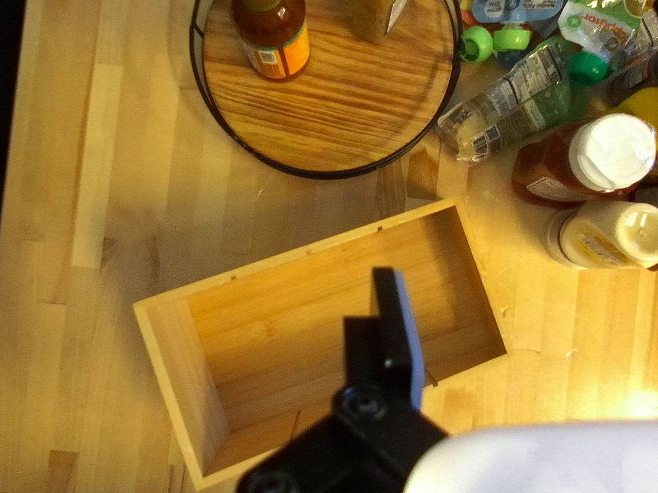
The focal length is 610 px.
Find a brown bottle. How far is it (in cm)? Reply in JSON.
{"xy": [268, 1], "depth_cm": 41.1}
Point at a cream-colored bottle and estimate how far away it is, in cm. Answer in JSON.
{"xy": [611, 235], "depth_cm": 43.9}
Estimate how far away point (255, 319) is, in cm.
56.2
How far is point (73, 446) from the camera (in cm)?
57.5
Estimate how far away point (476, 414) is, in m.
0.57
